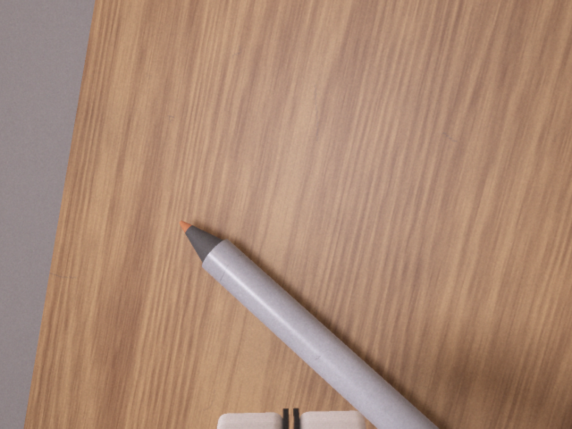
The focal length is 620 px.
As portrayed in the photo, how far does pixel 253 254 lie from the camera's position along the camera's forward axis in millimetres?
179

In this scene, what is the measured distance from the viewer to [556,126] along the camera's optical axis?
0.151 m

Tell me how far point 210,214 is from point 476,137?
0.256ft

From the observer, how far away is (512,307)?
15.7 cm

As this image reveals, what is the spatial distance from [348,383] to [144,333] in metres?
0.069

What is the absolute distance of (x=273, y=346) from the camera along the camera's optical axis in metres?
0.179

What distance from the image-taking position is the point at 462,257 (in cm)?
16.0

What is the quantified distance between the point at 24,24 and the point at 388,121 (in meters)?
0.125

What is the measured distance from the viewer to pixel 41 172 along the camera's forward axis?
20.4cm

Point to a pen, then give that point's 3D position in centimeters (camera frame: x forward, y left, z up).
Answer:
[305, 334], at (16.4, -0.5, -3.2)

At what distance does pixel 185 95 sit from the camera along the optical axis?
18.2 centimetres

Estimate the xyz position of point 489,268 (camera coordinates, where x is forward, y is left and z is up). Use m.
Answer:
(0.158, -0.052, -0.014)

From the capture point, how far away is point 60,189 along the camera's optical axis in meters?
0.202

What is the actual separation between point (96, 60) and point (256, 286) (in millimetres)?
87

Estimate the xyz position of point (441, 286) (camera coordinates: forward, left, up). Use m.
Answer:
(0.162, -0.041, -0.019)
